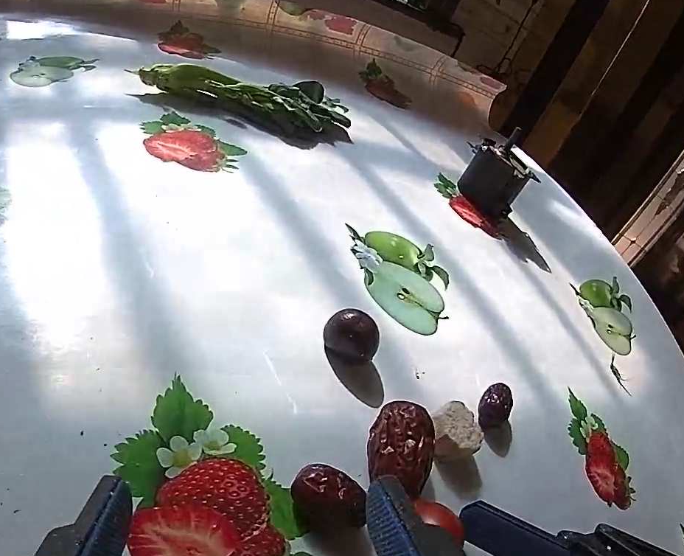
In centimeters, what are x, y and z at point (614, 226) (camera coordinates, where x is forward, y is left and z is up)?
(231.1, -160.8, 36.9)

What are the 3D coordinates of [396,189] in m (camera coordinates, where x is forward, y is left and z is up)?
(0.383, -0.048, 0.076)

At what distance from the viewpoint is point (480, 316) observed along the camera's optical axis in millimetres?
302

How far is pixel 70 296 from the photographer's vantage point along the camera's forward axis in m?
0.176

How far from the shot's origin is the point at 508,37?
4.247 feet

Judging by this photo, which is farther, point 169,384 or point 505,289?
point 505,289

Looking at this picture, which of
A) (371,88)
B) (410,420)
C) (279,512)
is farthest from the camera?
(371,88)

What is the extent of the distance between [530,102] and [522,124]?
81 millimetres

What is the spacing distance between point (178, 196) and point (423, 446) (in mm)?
193

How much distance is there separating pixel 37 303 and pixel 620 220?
9.086 feet

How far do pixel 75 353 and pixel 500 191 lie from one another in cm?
39.1

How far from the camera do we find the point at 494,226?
0.429m

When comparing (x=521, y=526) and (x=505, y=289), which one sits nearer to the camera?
(x=521, y=526)

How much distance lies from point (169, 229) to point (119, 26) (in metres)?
0.408

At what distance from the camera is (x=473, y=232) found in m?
0.393

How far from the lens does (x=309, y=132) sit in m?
0.398

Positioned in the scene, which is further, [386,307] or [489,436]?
[386,307]

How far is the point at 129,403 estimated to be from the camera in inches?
6.08

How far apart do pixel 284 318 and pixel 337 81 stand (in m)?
0.438

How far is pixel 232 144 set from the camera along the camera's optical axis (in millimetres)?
328

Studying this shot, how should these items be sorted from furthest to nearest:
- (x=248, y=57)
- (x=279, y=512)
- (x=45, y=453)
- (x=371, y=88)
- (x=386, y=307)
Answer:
(x=371, y=88)
(x=248, y=57)
(x=386, y=307)
(x=279, y=512)
(x=45, y=453)

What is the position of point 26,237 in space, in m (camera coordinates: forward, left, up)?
(0.188, 0.155, 0.028)

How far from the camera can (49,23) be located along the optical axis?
412 millimetres
